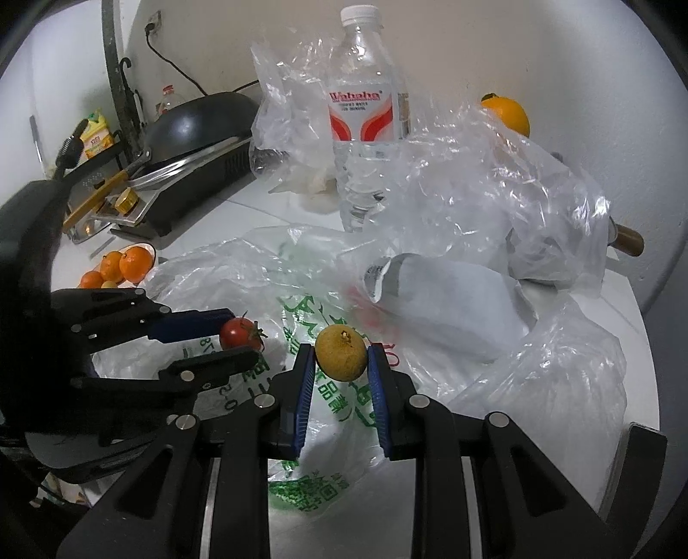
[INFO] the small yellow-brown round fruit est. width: 23 mm.
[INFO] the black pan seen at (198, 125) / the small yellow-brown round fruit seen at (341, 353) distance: 482 mm.
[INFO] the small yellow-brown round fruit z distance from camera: 110 mm.
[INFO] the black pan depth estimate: 369 mm.
